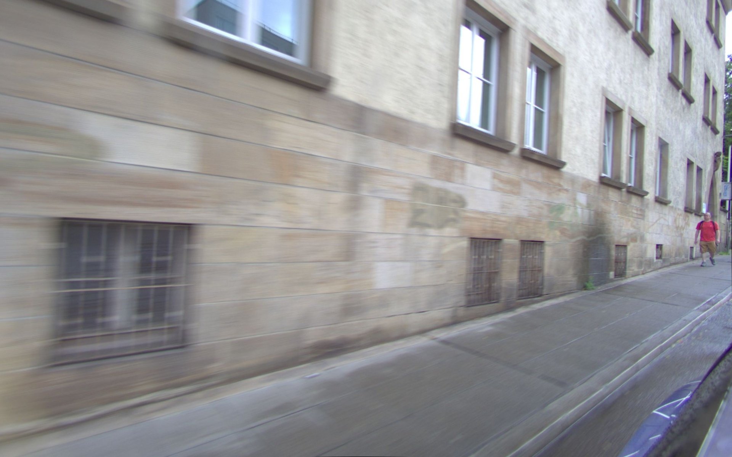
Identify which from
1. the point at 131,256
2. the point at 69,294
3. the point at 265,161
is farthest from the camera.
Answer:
the point at 69,294

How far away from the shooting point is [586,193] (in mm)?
7707

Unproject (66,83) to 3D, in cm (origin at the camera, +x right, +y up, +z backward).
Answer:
(-193, 89, -248)

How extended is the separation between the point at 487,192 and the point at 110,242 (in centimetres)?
460

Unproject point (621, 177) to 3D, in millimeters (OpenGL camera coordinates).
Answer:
(6307, 1084, -9159)

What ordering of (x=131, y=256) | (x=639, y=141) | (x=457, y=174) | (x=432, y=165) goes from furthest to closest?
(x=639, y=141)
(x=457, y=174)
(x=432, y=165)
(x=131, y=256)

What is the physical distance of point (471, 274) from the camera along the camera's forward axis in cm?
620

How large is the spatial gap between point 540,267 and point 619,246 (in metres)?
3.99

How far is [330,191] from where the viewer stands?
12.4 feet

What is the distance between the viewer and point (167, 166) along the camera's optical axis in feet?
9.41

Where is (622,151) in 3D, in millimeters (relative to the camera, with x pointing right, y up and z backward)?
(6300, 1694, -9144)

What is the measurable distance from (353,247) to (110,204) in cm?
219

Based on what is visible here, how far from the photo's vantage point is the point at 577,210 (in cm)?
747

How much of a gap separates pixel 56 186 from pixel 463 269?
4426mm

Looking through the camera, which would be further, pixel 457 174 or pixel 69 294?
pixel 69 294

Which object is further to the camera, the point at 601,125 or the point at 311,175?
the point at 601,125

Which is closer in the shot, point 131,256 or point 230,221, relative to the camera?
point 131,256

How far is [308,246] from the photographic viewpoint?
12.0 ft

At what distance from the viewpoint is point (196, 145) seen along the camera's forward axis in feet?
9.81

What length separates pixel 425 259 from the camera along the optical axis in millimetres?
4709

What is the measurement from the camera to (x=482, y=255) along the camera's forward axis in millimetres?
5693

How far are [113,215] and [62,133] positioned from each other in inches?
22.9

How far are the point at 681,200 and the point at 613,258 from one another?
22.0ft
